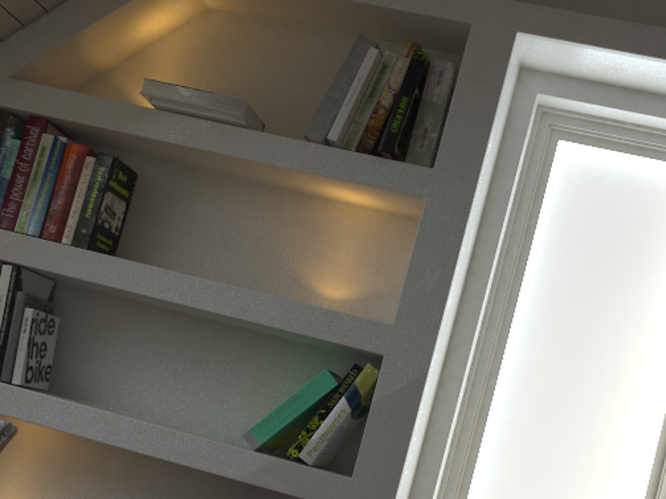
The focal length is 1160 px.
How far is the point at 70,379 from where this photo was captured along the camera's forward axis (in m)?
2.68

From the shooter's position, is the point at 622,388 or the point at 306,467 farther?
the point at 622,388

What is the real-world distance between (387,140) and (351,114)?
0.10 metres

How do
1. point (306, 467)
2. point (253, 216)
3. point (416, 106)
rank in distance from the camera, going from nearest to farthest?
point (306, 467) < point (416, 106) < point (253, 216)

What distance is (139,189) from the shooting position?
2739mm

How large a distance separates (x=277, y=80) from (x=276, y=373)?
68 cm

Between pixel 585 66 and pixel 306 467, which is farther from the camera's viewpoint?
pixel 585 66

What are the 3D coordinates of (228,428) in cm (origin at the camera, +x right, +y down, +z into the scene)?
(-23, 40, 258)

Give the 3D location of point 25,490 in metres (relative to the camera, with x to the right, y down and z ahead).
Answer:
(-0.70, 0.55, 2.64)

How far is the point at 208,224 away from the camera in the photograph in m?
2.69

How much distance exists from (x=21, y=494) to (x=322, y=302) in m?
0.82

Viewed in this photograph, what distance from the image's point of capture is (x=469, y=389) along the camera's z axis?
2570 mm

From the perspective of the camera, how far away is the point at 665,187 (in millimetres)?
2667

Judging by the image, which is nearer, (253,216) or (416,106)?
(416,106)

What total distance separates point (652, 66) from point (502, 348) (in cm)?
69

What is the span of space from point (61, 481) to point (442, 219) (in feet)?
3.47

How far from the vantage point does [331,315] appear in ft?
7.81

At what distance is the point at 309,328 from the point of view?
7.82 ft

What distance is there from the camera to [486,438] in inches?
103

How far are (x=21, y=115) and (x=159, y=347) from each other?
0.61m

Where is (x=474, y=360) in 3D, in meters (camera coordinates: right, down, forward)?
(0.32, 0.25, 2.58)

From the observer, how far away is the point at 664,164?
8.79ft

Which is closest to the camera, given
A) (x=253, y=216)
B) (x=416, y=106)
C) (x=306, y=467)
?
(x=306, y=467)
